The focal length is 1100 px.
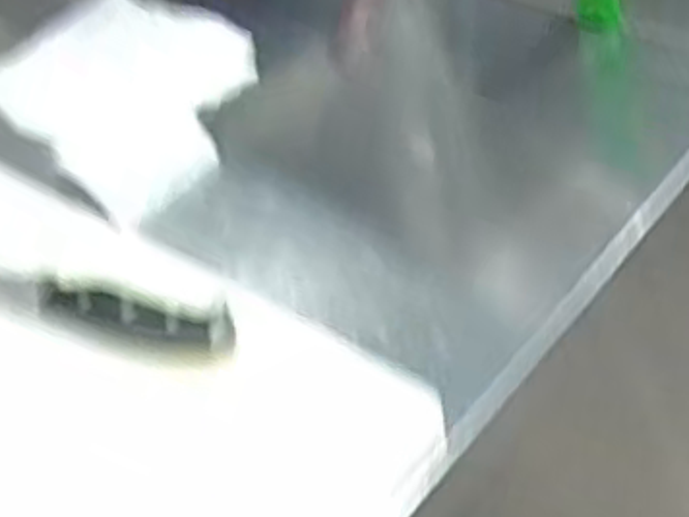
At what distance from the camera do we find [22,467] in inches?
24.92

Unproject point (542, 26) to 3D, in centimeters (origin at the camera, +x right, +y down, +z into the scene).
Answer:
(14.6, -17.1, 80.2)

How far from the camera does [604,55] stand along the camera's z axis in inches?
31.19

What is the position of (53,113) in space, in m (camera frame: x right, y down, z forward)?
(-0.202, -0.101, 0.817)

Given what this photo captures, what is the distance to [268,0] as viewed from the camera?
1089 mm

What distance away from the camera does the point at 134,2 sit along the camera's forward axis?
0.855 m

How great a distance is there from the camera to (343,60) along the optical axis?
105.2 centimetres

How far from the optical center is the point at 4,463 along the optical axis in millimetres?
635

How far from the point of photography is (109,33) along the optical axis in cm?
84.6

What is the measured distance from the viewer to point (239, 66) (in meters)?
0.804

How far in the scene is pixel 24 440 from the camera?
25.03 inches
